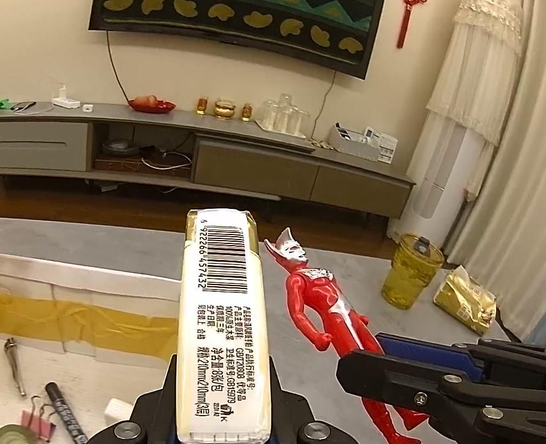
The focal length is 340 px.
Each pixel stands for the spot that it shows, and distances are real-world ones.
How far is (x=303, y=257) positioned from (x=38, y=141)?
1.577m

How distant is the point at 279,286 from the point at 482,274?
69.74 inches

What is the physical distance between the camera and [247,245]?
4.12 inches

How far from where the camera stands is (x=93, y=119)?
1.296m

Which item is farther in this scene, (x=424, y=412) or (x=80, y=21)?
(x=80, y=21)

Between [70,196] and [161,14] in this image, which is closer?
[161,14]

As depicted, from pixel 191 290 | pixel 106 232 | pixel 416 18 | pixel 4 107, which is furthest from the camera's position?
pixel 416 18

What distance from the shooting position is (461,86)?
5.078 ft

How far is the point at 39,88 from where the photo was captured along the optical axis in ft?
4.603

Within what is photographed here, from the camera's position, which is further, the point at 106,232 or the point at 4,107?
the point at 4,107

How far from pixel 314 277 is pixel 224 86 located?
1727 millimetres

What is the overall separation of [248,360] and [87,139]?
1542 millimetres

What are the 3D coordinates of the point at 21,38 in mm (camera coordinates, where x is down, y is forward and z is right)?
(-1044, 1239, -1228)

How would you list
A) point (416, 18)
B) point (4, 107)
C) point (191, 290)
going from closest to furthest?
1. point (191, 290)
2. point (4, 107)
3. point (416, 18)

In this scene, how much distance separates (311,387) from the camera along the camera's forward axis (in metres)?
0.362

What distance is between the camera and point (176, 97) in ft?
5.438

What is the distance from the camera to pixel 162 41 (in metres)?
1.495

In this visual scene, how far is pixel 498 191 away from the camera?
1696mm

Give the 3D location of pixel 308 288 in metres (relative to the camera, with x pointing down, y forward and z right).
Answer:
(0.029, 0.152, 0.017)

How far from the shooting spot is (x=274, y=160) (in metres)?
1.560

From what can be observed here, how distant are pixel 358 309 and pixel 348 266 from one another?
0.127 m

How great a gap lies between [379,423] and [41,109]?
5.765ft

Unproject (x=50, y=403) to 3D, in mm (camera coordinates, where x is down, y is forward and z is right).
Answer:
(168, 240, -210)
